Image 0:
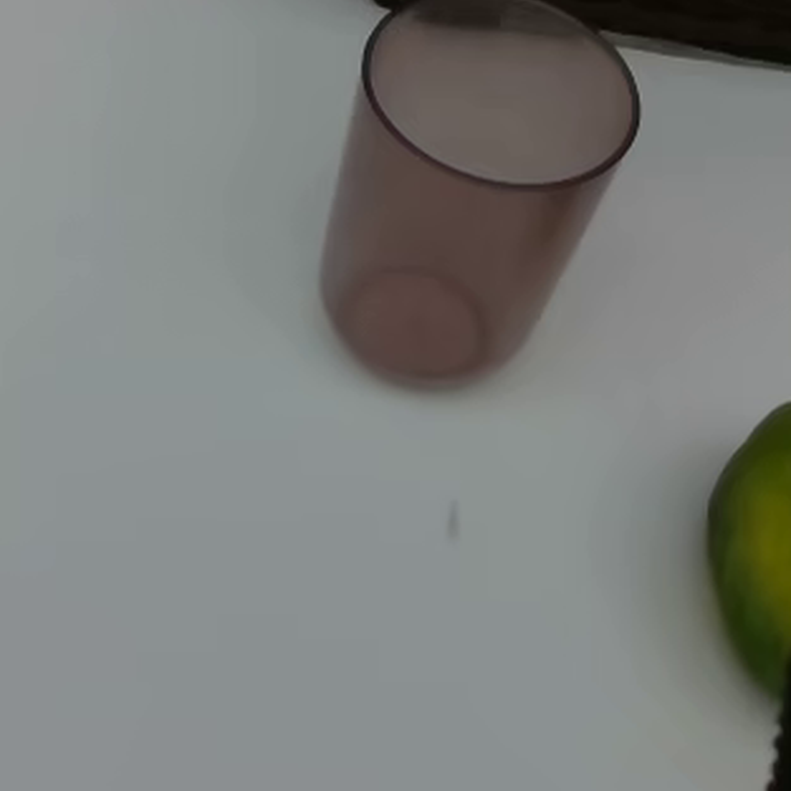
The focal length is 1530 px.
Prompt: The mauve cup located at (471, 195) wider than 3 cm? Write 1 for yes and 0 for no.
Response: 1

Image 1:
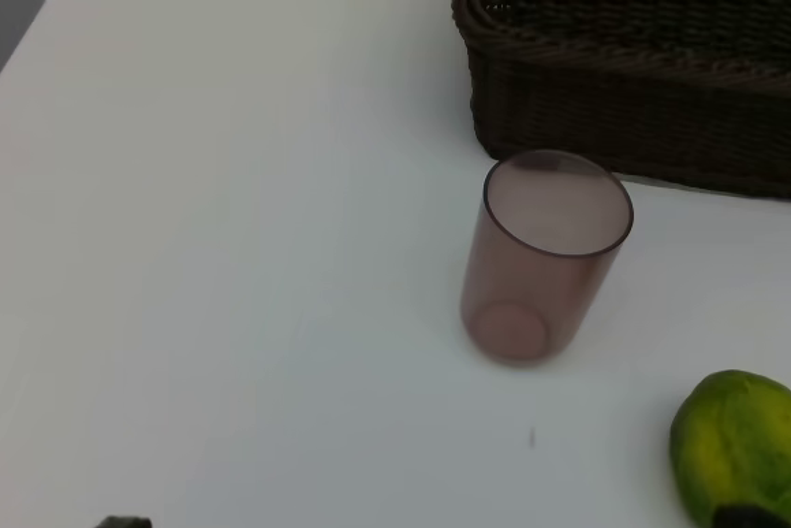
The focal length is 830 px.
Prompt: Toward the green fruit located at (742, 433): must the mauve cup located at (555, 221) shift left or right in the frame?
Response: right

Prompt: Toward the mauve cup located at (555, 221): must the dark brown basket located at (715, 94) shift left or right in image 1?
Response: left

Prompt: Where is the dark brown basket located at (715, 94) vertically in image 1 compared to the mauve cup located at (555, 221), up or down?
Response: up

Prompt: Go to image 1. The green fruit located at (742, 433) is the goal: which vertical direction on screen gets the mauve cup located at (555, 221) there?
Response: down

